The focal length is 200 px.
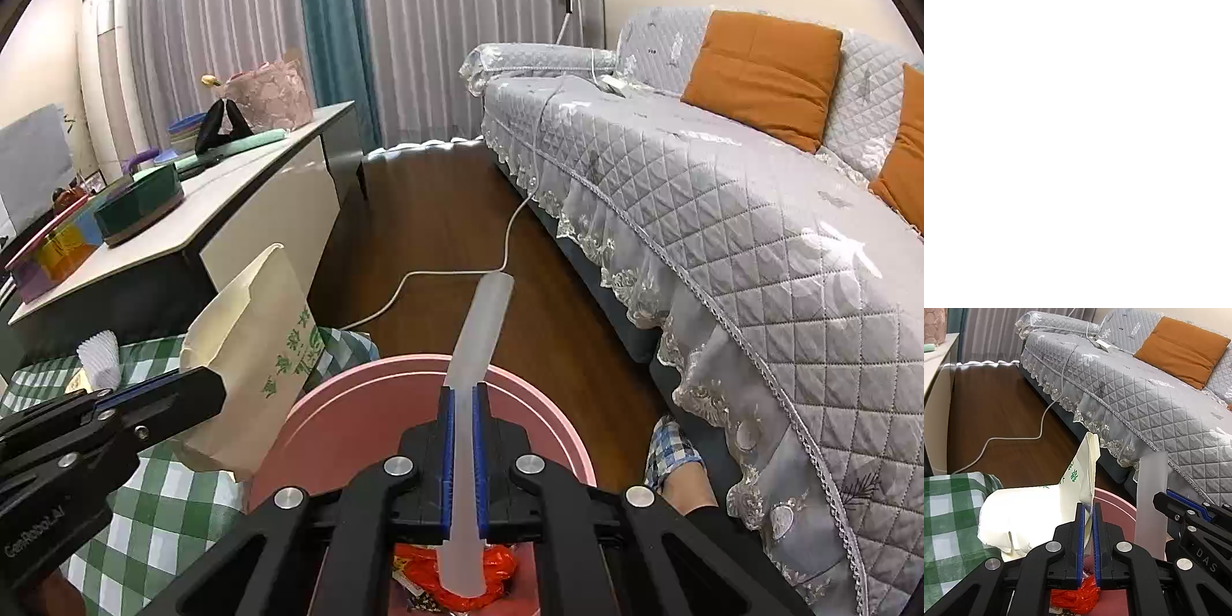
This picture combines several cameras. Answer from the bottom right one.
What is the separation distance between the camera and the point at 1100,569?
0.07 meters

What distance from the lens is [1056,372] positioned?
902 mm

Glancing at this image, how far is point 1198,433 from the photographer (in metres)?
0.40

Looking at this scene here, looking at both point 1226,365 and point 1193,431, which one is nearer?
point 1193,431

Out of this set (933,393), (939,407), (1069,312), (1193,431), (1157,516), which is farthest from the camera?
(1069,312)

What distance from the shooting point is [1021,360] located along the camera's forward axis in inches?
53.15

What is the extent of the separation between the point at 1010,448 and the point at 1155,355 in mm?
943

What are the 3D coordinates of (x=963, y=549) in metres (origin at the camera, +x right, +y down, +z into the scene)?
(-0.123, 0.093, 0.167)

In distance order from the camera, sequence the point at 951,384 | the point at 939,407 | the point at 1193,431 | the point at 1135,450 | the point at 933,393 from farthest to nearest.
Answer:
the point at 951,384
the point at 1135,450
the point at 1193,431
the point at 939,407
the point at 933,393

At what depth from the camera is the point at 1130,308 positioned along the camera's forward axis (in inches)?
47.98

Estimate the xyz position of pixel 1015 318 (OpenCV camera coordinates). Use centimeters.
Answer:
(-66.0, -143.6, 150.2)

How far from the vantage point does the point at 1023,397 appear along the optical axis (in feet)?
3.95

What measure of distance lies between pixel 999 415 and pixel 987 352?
1220 millimetres

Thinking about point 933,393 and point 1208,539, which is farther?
point 933,393

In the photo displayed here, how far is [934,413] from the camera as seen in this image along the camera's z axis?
0.934 feet

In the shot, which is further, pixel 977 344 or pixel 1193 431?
pixel 977 344

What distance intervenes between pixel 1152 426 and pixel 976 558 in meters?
0.50

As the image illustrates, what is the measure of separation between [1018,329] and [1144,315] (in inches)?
39.72

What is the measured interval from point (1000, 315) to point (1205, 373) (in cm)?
185.1

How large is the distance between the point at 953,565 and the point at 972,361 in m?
2.08

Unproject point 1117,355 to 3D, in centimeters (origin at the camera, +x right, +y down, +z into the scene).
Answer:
(21.0, -58.8, 94.2)

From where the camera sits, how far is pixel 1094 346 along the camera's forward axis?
3.392ft

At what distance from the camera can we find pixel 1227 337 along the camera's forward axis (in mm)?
705
